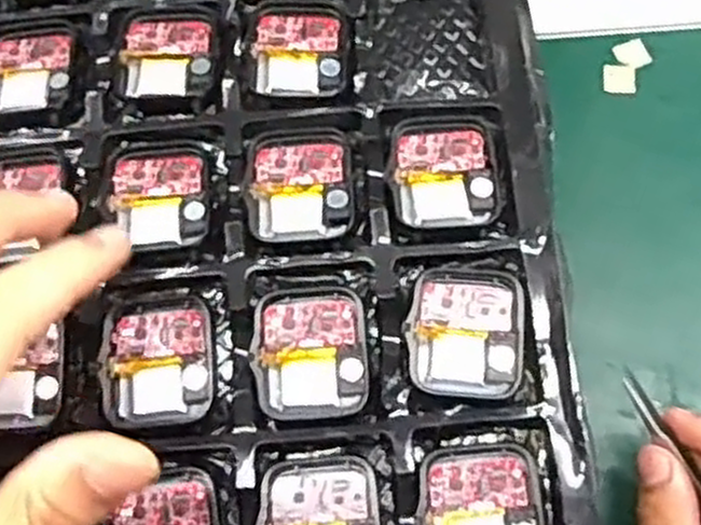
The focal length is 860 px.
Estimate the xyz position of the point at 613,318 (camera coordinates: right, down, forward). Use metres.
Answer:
(0.122, 0.026, 0.401)

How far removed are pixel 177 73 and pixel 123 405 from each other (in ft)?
0.403

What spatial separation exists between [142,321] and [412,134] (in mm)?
114

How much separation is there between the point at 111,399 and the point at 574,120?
269 mm

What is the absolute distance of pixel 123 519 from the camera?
0.275 metres

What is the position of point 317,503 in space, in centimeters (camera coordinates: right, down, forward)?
(-1.0, 7.6, 27.5)

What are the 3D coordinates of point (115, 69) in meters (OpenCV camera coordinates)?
(-0.088, -0.072, 0.323)

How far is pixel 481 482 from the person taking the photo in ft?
0.893

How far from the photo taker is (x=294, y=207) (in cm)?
30.2

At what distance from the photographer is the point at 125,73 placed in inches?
12.69

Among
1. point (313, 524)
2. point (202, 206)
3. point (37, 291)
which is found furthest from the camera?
point (202, 206)

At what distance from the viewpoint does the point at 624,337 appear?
0.398 meters

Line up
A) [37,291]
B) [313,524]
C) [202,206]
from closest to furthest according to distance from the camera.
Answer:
[37,291], [313,524], [202,206]

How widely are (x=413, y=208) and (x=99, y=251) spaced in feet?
0.362

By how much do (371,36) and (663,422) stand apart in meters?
0.191

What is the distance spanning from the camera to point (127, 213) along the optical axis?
30.5cm

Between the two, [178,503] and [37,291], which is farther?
[178,503]

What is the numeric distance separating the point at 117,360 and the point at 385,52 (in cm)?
15.0

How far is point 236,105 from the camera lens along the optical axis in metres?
0.315

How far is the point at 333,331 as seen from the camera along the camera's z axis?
28.9 cm

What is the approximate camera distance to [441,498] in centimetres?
27.2

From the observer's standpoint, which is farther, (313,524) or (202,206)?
(202,206)

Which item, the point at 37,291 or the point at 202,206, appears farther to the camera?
the point at 202,206
